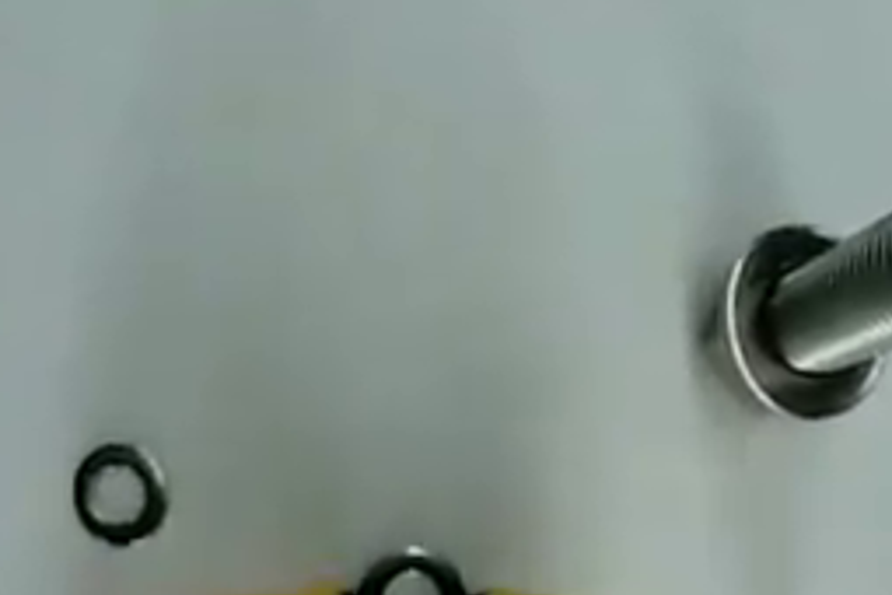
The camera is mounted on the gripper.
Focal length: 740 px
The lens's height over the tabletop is 133 mm.
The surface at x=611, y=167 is 0 mm above the tabletop.
